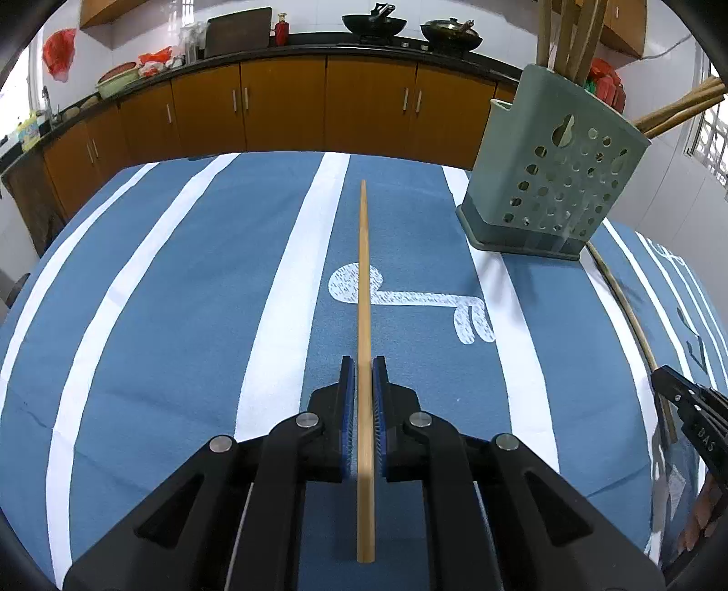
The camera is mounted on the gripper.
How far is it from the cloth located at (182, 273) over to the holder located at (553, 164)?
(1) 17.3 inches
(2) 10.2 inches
2
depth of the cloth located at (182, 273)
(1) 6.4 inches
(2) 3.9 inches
1
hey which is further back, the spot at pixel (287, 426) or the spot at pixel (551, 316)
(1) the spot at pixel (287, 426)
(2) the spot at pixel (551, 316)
2
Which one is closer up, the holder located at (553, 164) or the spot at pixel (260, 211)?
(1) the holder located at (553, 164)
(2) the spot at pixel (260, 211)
1
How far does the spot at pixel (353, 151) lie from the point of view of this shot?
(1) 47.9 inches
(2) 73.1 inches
1
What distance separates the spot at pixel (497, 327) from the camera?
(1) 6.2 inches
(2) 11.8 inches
1
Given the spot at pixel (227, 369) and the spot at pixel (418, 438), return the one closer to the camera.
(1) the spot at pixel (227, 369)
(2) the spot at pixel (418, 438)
2
